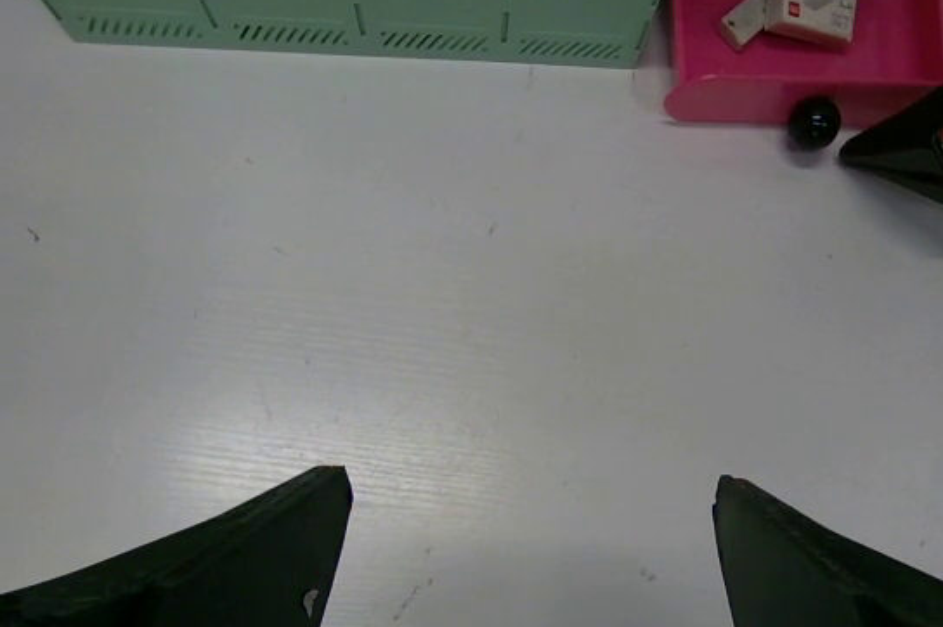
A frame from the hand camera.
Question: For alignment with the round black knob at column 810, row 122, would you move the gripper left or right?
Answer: right

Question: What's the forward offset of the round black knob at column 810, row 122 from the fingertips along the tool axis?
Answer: 0.302 m

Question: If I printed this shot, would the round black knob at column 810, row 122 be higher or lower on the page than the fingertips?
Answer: higher

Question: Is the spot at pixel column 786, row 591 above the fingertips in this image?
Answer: no

